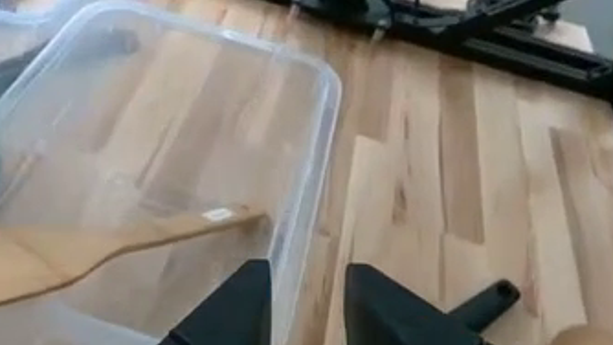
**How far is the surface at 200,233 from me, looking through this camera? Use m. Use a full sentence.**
Seen from the camera, the surface at 200,233 lies at a depth of 0.418 m.

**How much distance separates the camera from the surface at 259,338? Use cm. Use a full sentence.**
Along the camera's viewing axis, the surface at 259,338 is 7.8 cm out.

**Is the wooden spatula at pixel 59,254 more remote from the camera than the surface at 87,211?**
No

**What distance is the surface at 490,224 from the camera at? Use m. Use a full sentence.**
Seen from the camera, the surface at 490,224 lies at a depth of 0.636 m.

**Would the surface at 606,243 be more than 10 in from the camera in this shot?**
Yes

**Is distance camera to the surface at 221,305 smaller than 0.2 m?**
Yes

